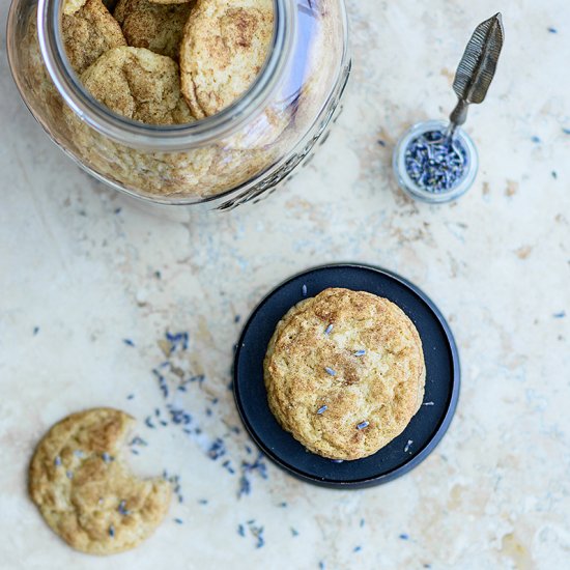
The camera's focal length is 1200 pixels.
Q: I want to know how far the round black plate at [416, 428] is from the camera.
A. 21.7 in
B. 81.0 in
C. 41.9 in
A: A.
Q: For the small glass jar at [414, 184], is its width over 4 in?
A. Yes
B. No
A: B.
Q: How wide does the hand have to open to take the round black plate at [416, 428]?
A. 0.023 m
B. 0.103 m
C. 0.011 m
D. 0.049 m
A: B.
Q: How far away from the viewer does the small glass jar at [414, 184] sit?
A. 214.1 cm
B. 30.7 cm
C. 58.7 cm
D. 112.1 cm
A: C.
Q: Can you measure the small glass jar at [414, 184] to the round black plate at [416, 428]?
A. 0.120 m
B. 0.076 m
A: A.
